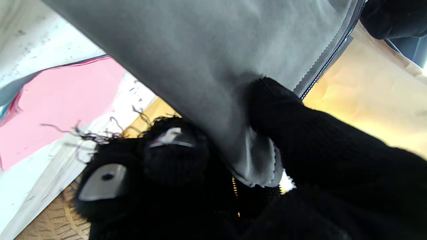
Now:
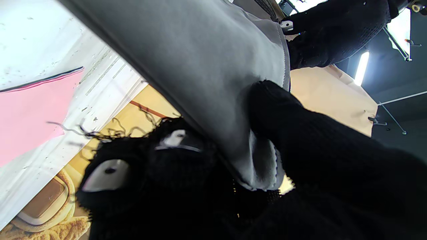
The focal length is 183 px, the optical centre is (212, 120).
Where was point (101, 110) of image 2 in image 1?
[145, 93]
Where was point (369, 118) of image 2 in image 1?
out of view
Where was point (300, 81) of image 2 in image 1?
[354, 70]
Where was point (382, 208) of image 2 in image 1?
on the gripper
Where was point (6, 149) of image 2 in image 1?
[67, 120]
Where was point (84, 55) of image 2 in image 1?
hidden
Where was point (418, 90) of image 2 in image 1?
out of view
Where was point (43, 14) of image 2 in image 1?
out of view
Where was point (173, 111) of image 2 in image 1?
hidden
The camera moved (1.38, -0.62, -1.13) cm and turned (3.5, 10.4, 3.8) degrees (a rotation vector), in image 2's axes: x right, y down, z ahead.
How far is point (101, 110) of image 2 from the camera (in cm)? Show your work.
In image 1: (145, 93)
Lens distortion: small
Without the rotation = (145, 93) rotated by (-3.5, -10.4, -3.8) degrees = (103, 108)
Disparity in x = 103 − 101 = 2 px, too small to triangulate
Depth by eye ≈ 41.0 cm
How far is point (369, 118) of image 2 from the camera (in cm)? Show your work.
In image 1: out of view, so can't triangulate
Depth by eye ≈ 103.4 cm
